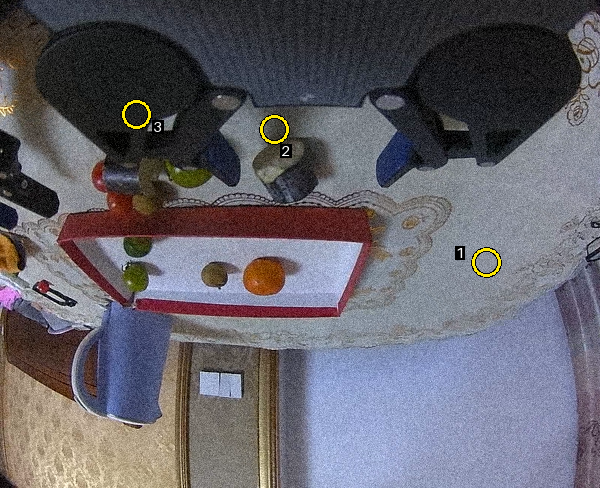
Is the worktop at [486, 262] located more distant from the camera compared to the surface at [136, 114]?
yep
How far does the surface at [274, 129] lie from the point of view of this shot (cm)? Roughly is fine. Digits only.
16
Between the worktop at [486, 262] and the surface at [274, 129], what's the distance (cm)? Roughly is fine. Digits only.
32
